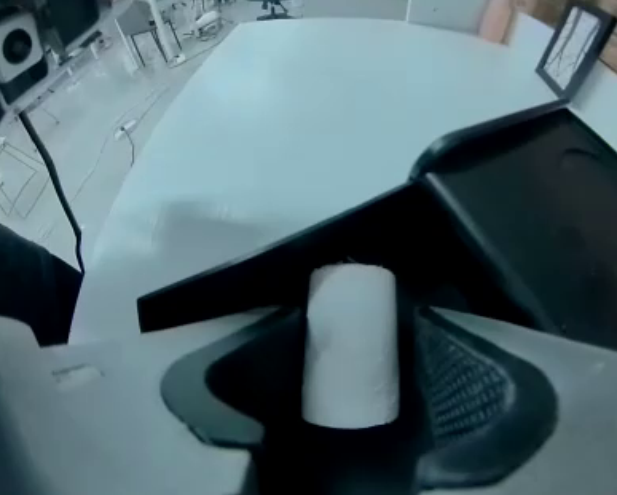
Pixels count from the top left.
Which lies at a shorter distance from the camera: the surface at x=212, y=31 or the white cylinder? The white cylinder is nearer the lens.
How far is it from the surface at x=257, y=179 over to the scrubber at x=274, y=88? I can't spot any scrubber.
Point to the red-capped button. I don't see a red-capped button.
